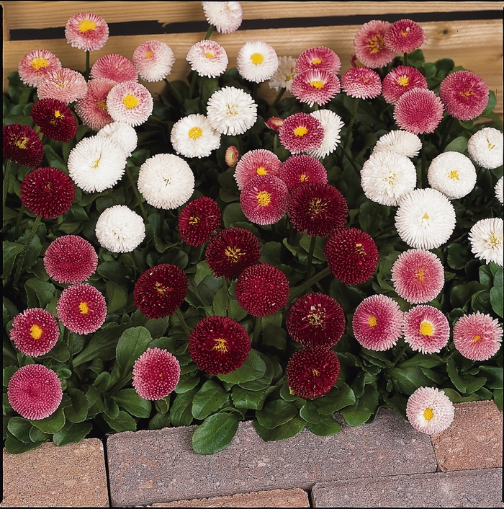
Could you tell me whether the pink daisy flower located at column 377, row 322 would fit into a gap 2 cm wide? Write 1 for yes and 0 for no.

0

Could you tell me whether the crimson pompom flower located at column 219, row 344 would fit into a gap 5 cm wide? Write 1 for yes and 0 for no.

1

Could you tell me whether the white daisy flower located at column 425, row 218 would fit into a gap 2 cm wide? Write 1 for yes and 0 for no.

0

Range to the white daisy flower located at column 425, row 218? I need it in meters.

About 0.604 m.

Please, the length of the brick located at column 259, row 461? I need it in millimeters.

Somewhere around 209 mm.

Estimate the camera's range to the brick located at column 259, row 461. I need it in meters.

That's 0.589 m.

